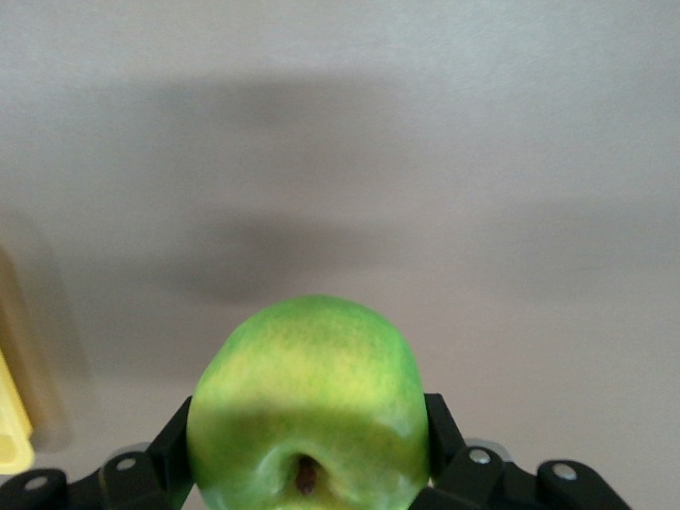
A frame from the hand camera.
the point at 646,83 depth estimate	26 cm.
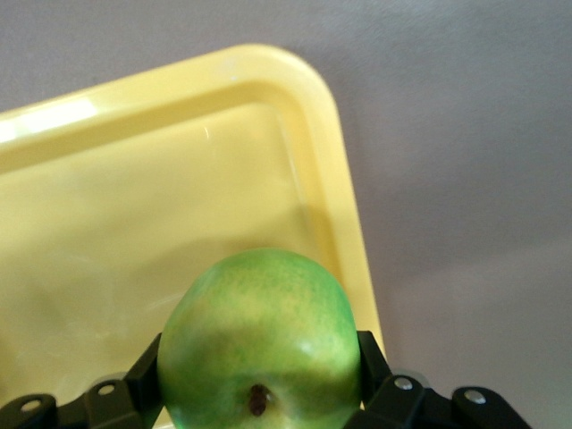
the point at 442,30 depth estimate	17 cm.
